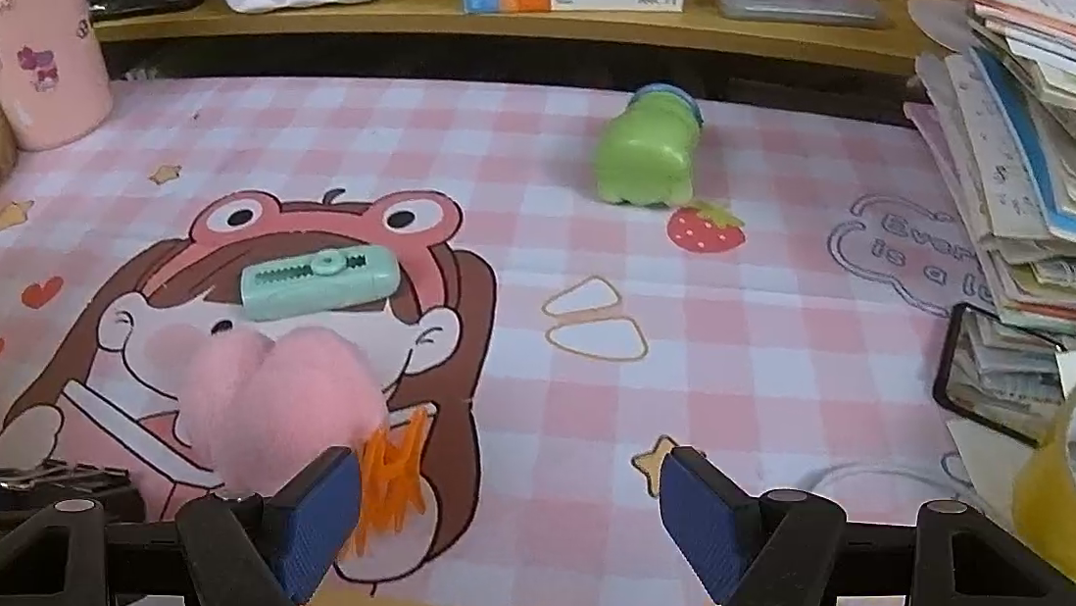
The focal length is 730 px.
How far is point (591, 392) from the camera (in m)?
0.267
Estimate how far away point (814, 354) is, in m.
0.276
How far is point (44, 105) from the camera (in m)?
0.415
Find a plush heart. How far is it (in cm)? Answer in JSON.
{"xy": [287, 405], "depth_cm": 19.7}
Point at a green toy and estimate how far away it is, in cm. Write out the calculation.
Position in the image: (645, 155)
Edge pixels: (599, 138), (695, 151)
Apparent size = √((695 − 599)² + (151 − 138)²) = 97 px
Real size ≈ 4.7 cm
Distance = focal length × real size / apparent size = 730 × 4.7 / 97 = 35.4 cm
